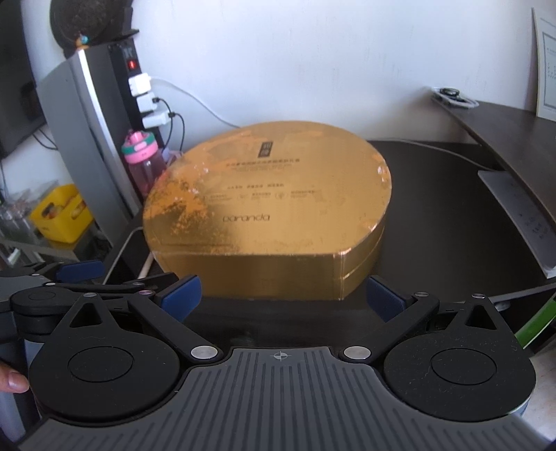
Operator: camera to the surface at (x=160, y=408) distance pls
No need to be exact.
Robot: 4 cm
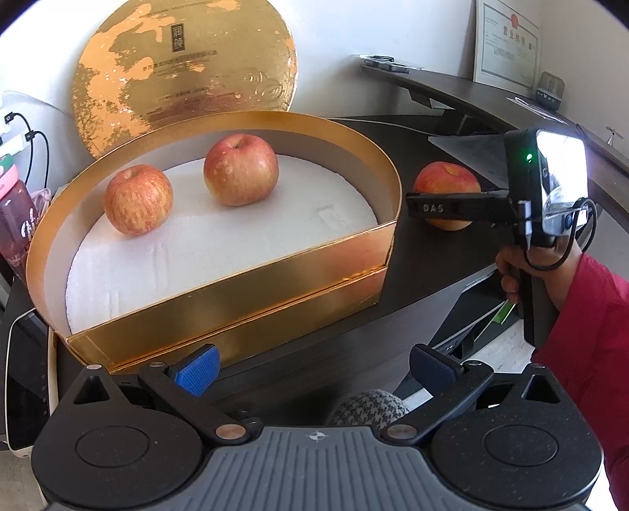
Operator: camera to the surface at (x=509, y=72) distance pls
No need to be exact.
Robot: 58 cm
